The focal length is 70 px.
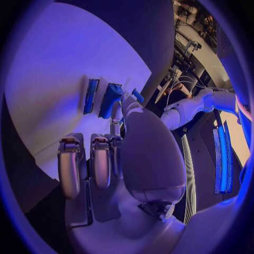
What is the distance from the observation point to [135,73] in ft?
0.603

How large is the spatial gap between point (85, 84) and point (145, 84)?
285mm

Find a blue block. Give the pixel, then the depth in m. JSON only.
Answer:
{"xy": [110, 101], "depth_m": 0.126}

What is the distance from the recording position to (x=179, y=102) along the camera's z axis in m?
0.366

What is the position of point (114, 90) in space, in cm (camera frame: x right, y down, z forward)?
(-1.8, -4.9, 11.5)

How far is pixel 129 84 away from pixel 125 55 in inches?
3.28

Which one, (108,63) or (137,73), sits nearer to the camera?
(108,63)

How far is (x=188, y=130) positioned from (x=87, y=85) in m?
3.395

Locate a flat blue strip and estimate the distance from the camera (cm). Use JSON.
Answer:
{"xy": [90, 96], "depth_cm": 11.0}

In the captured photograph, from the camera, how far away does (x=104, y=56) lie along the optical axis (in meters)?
0.089

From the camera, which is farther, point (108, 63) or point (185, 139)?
point (185, 139)

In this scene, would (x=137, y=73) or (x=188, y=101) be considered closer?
(x=137, y=73)

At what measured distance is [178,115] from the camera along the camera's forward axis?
34.9cm

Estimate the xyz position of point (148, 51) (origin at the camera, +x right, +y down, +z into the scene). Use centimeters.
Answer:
(6.6, -17.2, 15.7)

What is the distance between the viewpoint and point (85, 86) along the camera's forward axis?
0.318 ft

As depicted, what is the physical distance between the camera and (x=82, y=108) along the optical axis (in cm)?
12.0

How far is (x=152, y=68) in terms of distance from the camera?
0.802ft

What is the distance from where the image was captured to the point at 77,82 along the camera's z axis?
0.269ft

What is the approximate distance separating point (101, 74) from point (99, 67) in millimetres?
13
